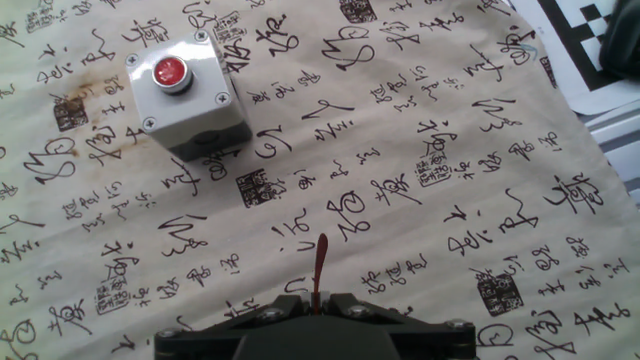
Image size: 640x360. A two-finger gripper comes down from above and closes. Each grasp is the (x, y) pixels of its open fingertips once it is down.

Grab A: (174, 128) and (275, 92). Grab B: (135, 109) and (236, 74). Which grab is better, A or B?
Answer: B

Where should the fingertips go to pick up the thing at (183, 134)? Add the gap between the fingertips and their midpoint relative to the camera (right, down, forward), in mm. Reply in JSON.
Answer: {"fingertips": [[134, 108], [236, 72]], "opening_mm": 90, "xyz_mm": [-115, -72, 380]}

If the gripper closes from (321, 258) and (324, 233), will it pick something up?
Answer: No

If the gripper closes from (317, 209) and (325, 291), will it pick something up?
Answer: Yes

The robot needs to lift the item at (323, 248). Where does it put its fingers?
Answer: [[305, 246], [339, 252]]

